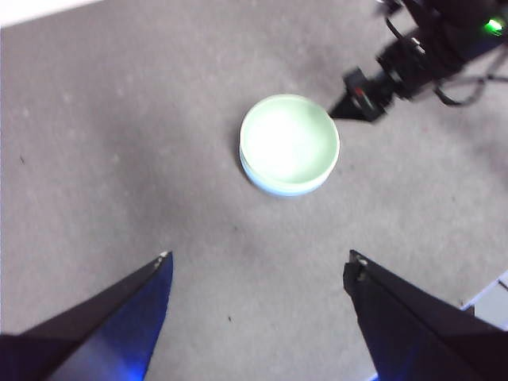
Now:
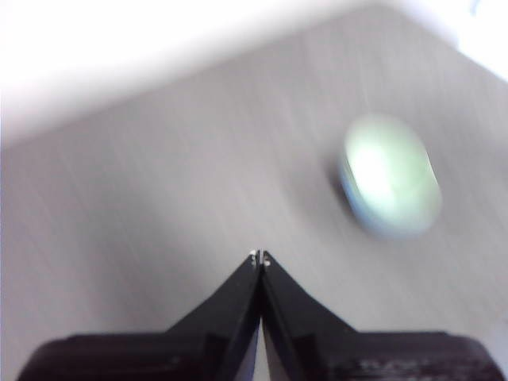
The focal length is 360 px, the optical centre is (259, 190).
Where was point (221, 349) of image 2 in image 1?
on the gripper
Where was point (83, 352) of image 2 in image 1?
on the gripper
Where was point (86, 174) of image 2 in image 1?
[65, 65]
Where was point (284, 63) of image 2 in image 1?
out of view
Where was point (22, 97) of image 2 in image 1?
out of view
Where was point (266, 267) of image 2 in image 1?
on the gripper
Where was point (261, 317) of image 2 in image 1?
on the gripper
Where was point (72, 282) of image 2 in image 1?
[50, 181]
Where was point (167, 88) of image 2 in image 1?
out of view
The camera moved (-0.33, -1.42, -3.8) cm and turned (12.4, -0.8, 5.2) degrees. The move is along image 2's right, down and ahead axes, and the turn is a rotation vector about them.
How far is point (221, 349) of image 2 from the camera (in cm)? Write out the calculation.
Match in image 1: it moves with the camera, so can't triangulate
Depth by eye ≈ 6.8 cm
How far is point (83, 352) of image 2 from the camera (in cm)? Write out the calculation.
Match in image 1: it moves with the camera, so can't triangulate
Depth by eye ≈ 5.4 cm
